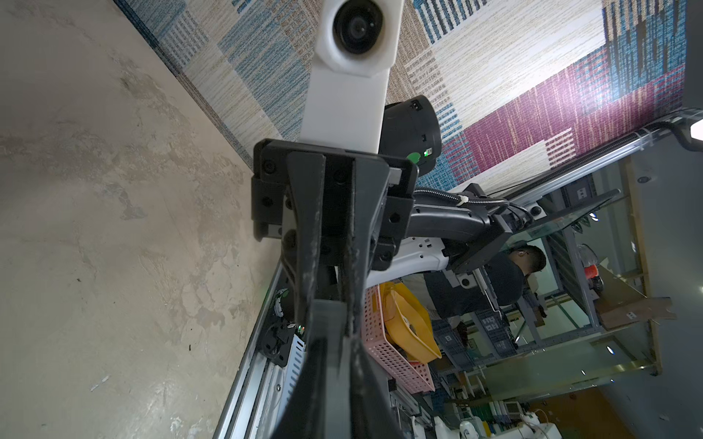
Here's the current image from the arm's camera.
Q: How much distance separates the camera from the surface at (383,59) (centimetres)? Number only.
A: 11.6
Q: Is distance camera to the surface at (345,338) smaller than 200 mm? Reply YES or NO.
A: YES
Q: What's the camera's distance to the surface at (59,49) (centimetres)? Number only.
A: 35.6
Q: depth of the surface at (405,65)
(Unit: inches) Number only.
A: 22.4
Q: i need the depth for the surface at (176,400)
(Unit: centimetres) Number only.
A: 29.0
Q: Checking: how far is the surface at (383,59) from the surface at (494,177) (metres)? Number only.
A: 0.705
